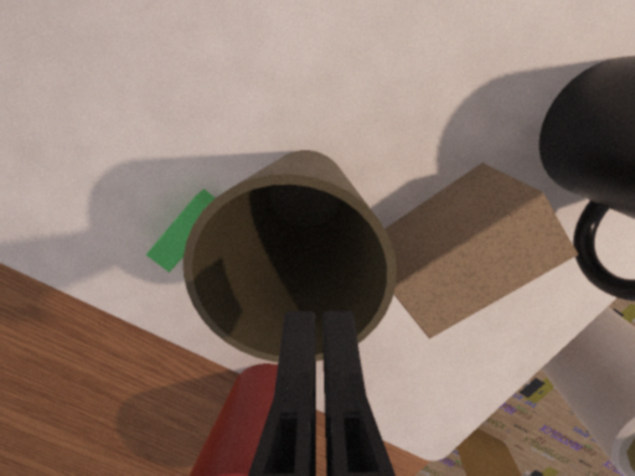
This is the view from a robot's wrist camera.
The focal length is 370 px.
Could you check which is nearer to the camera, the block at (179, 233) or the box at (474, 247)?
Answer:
The box
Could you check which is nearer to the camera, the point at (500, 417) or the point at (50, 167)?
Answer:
The point at (50, 167)
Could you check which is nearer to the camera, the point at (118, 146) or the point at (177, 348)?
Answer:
The point at (118, 146)
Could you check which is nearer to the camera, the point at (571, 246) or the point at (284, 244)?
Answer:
The point at (571, 246)
